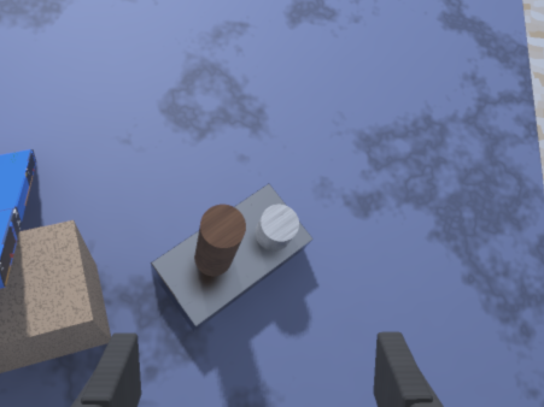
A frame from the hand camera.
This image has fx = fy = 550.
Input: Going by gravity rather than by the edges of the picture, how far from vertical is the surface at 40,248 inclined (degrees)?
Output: 90
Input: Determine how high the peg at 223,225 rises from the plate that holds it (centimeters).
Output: 5.7
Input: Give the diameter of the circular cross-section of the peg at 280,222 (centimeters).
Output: 2.1
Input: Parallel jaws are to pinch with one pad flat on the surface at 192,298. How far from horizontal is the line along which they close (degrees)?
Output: 90
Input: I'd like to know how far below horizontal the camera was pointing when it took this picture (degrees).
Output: 68
